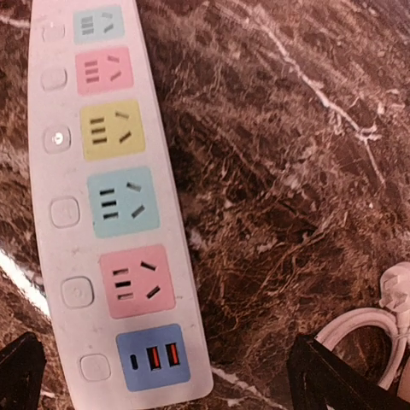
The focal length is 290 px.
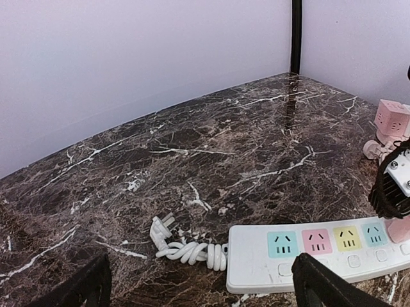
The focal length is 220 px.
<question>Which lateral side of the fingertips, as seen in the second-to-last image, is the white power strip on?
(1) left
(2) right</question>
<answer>(1)</answer>
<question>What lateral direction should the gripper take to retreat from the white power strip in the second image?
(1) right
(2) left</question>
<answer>(2)</answer>
